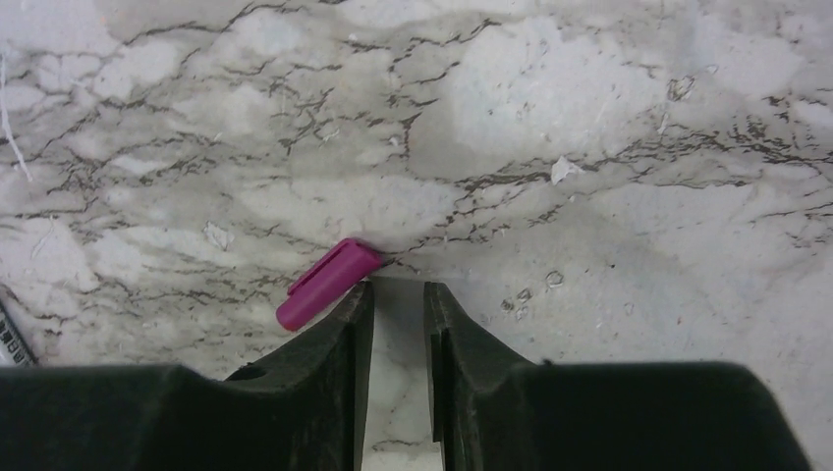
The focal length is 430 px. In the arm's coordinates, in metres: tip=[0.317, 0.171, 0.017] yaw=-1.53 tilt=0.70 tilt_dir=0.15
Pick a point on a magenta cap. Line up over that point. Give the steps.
Magenta cap: pixel (351, 260)
Spot straight below the gripper: (401, 287)
Offset right in the image ≈ -0.017 m
Offset up in the image ≈ 0.012 m
Image right, in the arm's axes = (cos(yaw), sin(yaw)) = (cos(-1.53), sin(-1.53)) = (0.041, -0.999)
Image up, in the arm's axes = (-sin(yaw), cos(yaw)) = (0.999, 0.041)
Move = offset right × image right + offset up × image up = -0.017 × (0.041, -0.999) + 0.012 × (0.999, 0.041) = (0.011, 0.017) m
Goal = tip + move = (0.317, 0.171) + (0.011, 0.017) = (0.328, 0.188) m
Length of the move = √(0.011² + 0.017²) = 0.02025 m
Already lined up (within 0.02 m)? 0.02025 ≥ 0.02, so no
